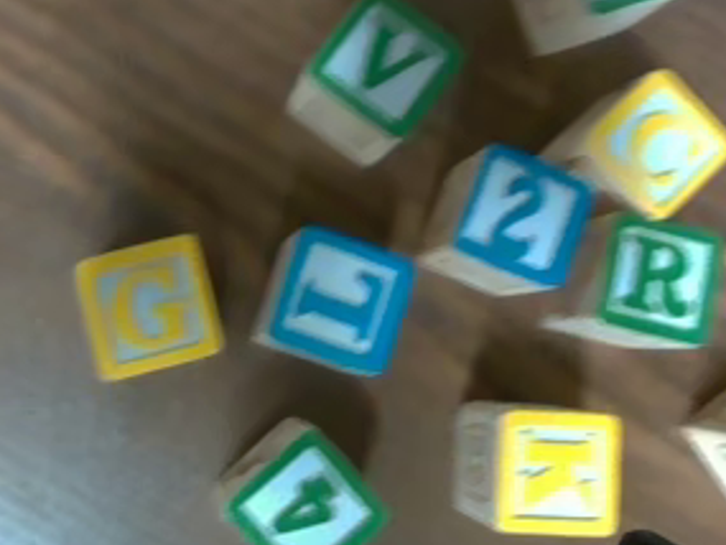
front-most of the point at (268, 520), the point at (324, 373): the point at (268, 520)
the point at (711, 52) depth (from camera): 27.2 cm
the point at (469, 110) depth estimate: 25.2 cm
